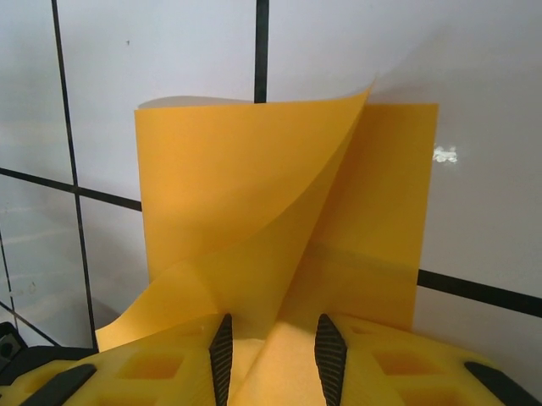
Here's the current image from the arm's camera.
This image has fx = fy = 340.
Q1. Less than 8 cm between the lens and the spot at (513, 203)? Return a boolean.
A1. true

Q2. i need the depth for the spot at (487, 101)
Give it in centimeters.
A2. 6.2 cm

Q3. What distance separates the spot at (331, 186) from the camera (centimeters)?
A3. 8.2 cm

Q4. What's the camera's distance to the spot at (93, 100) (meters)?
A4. 0.129 m

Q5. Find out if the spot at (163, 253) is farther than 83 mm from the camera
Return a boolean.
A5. true

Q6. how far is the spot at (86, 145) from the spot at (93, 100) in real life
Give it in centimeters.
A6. 2.0 cm

